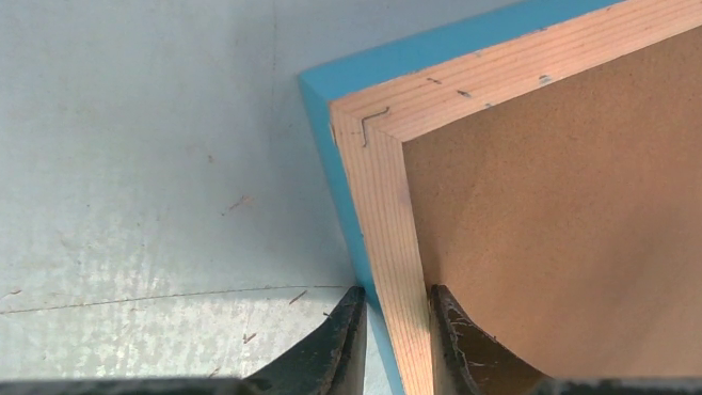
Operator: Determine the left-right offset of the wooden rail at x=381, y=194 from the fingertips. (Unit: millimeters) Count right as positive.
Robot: -5
